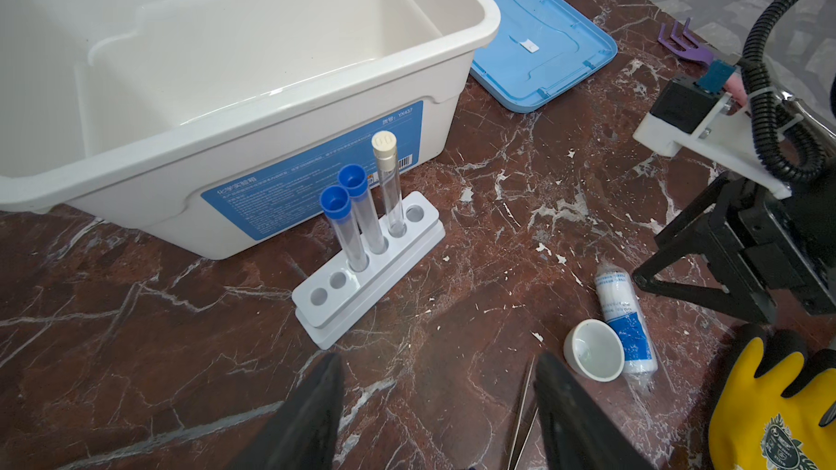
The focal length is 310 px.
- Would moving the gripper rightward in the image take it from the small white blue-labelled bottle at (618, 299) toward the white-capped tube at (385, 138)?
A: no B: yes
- A
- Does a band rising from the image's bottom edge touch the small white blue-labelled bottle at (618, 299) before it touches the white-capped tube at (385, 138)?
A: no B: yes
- B
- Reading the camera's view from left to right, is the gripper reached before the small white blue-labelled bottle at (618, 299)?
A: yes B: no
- A
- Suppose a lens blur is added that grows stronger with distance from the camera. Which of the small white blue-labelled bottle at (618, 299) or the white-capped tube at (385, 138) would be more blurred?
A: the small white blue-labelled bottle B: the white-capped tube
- A
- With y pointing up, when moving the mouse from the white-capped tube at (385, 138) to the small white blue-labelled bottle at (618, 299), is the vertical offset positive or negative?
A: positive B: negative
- B
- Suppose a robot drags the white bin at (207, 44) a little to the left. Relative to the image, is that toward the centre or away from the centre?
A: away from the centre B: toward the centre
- A
